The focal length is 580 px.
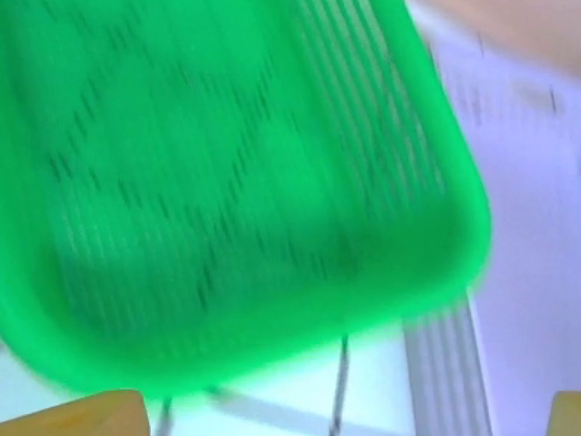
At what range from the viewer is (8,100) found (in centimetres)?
32.7

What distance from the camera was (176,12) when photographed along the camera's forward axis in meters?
0.409

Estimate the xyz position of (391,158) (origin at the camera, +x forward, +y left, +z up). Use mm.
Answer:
(376, -67, 39)

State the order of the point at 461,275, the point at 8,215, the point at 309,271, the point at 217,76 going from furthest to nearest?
the point at 217,76, the point at 309,271, the point at 461,275, the point at 8,215

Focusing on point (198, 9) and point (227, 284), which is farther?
point (198, 9)

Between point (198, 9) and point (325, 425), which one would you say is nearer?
point (325, 425)

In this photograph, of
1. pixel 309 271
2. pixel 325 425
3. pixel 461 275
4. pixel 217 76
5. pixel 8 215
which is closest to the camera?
pixel 8 215

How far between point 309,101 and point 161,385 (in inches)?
9.95

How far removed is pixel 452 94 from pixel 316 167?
0.564 feet

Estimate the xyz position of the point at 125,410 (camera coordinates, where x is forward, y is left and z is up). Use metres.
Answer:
(0.089, 0.024, -0.029)

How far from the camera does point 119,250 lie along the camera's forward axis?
1.089ft

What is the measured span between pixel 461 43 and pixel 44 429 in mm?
536

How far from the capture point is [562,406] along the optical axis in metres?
0.086

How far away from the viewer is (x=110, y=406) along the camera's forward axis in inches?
3.41

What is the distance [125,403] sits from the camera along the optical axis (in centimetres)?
8.9

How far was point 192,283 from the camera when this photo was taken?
1.126ft

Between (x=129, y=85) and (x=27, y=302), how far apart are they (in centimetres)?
19.4

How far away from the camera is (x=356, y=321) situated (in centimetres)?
26.8

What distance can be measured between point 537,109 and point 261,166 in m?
0.277

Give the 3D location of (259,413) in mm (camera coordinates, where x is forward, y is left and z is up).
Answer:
(334, 17, -111)

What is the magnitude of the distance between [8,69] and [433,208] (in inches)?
10.24

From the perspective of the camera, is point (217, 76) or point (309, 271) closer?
point (309, 271)

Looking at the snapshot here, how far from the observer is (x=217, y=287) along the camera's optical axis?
348 millimetres
